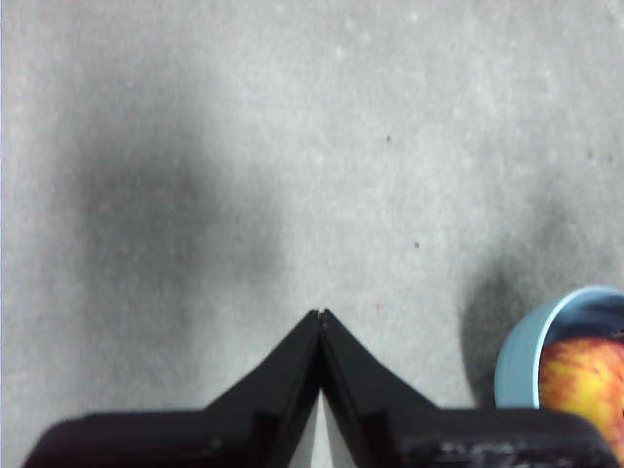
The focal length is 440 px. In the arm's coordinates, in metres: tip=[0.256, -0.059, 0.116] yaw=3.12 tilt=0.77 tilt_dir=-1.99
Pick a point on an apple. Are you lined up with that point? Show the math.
Apple: at (581, 370)
Spot straight below the gripper: (247, 351)
Gap right in the image: about 0.164 m
Gap up in the image: about -0.008 m
Image right, in the arm's axes = (cos(yaw), sin(yaw)) = (cos(3.12), sin(3.12)) = (-1.000, 0.022)
Image up, in the arm's axes = (-sin(yaw), cos(yaw)) = (-0.022, -1.000)
Move = gap right * image right + gap up * image up = 0.164 * (-1.000, 0.022) + (-0.008) * (-0.022, -1.000) = (-0.164, 0.012) m
Target = tip + move = (0.256, -0.059) + (-0.164, 0.012) = (0.092, -0.047) m
Length of the move = sqrt((-0.164)^2 + 0.012^2) = 0.164 m
Lined up (within 0.02 m)? 0.164 >= 0.02, so no
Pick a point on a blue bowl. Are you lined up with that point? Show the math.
Blue bowl: at (590, 311)
Spot straight below the gripper: (247, 351)
Gap right in the image: about 0.199 m
Gap up in the image: about 0.026 m
Image right, in the arm's axes = (cos(yaw), sin(yaw)) = (cos(3.12), sin(3.12)) = (-1.000, 0.022)
Image up, in the arm's axes = (-sin(yaw), cos(yaw)) = (-0.022, -1.000)
Move = gap right * image right + gap up * image up = 0.199 * (-1.000, 0.022) + 0.026 * (-0.022, -1.000) = (-0.200, -0.022) m
Target = tip + move = (0.256, -0.059) + (-0.200, -0.022) = (0.056, -0.081) m
Length of the move = sqrt((-0.200)^2 + (-0.022)^2) = 0.201 m
Lined up (within 0.02 m)? 0.201 >= 0.02, so no
